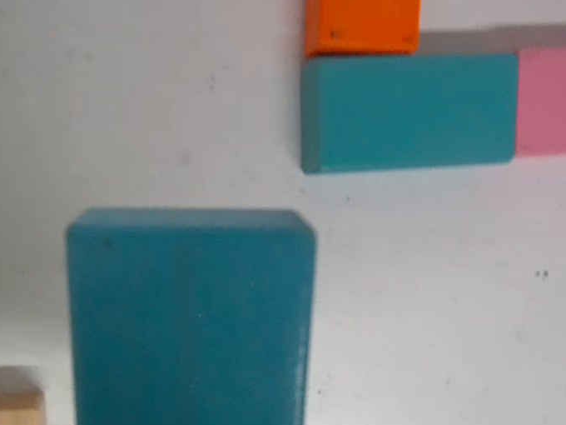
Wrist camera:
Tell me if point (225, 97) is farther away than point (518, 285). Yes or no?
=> no
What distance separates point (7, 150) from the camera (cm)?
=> 15 cm
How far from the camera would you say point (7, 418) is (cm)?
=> 14 cm
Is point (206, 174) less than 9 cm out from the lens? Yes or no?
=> no
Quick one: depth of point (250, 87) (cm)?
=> 17 cm
